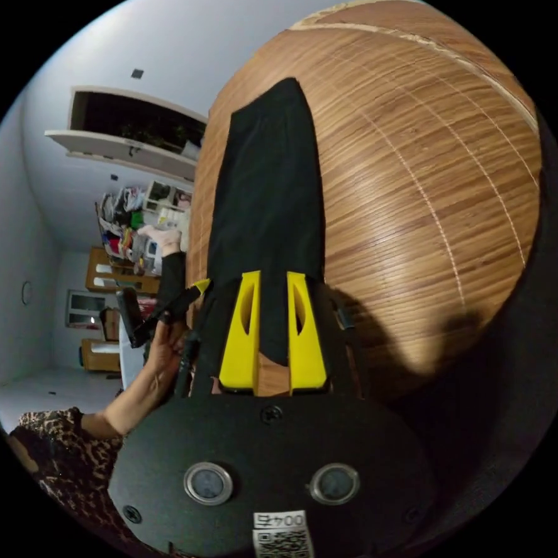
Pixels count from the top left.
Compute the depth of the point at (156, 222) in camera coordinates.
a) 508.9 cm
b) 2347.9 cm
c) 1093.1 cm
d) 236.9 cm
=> d
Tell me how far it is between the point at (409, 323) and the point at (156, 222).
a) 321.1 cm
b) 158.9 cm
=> a
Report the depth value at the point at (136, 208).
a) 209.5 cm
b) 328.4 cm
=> a
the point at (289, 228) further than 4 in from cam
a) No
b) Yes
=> b
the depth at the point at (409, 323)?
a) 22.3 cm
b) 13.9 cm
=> b
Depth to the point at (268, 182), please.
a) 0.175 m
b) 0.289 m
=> b
